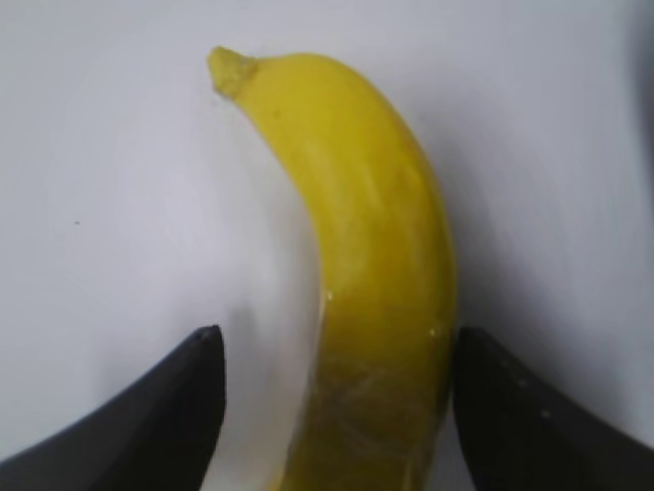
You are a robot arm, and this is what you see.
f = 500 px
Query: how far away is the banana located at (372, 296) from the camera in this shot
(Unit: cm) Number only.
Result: 10.6
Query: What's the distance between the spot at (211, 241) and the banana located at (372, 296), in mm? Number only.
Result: 53
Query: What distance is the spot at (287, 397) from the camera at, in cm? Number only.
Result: 13.8
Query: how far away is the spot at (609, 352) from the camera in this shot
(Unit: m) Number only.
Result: 0.134
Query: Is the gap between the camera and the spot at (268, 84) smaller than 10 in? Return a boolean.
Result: true
